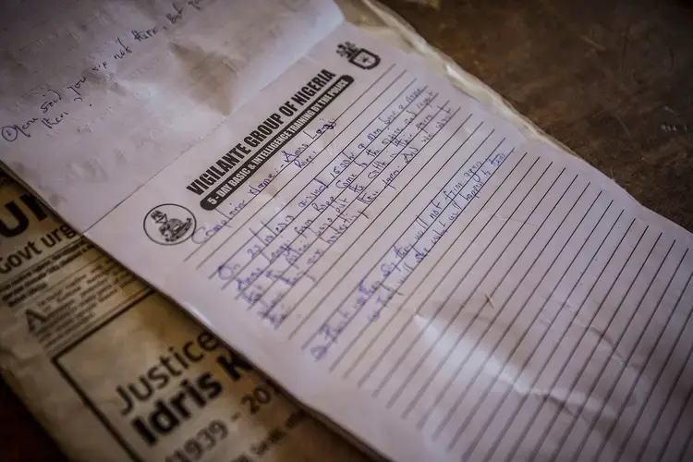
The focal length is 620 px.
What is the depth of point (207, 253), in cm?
25.1
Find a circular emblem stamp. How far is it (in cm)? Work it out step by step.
Pixel: (169, 224)
Edge pixels: (144, 225), (195, 223)
Apparent size = sqrt((195 - 144)^2 + (225 - 223)^2) = 51 px
Actual size: about 2.1 cm
Depth = focal length * actual size / apparent size = 620 * 2.1 / 51 = 25.5 cm
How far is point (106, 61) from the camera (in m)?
0.288
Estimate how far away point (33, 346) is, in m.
0.235
